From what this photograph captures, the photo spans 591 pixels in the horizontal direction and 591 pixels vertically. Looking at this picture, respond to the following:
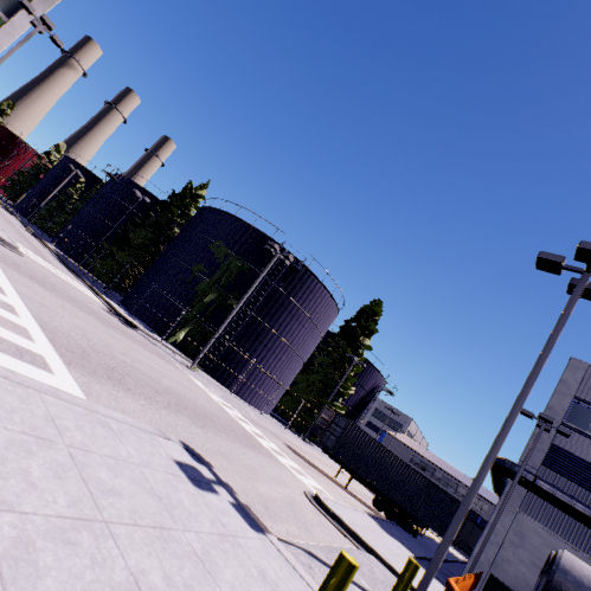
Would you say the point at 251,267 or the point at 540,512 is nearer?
the point at 540,512

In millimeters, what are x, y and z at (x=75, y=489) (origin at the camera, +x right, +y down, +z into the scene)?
(-2320, 2021, 3891)

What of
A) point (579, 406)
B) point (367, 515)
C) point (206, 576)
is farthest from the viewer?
point (579, 406)

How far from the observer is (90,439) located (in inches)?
202

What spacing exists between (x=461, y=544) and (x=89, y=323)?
34870 mm

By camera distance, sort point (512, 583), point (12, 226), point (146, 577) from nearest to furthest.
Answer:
1. point (146, 577)
2. point (512, 583)
3. point (12, 226)

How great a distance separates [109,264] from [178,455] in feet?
115

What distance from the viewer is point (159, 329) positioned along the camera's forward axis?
3015 cm

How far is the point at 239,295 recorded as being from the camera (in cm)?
3120

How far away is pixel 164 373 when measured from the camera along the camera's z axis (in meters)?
16.5

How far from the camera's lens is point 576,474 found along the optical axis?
23308 millimetres

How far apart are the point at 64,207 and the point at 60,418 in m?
58.7

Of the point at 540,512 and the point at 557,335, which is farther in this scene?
the point at 540,512

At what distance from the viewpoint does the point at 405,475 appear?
2662cm

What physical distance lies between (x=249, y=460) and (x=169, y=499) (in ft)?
26.4

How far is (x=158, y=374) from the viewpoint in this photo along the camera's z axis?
49.7ft

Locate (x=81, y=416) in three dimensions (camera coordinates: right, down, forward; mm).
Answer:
(-3271, 1819, 5587)

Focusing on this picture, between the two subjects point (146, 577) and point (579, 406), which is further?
point (579, 406)

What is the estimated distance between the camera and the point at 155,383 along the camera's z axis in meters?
13.3

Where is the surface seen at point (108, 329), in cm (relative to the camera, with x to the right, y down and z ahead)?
(-847, 151, 1646)

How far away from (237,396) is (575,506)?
2183cm

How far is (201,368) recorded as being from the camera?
97.7 ft

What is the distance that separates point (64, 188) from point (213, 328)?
149 feet
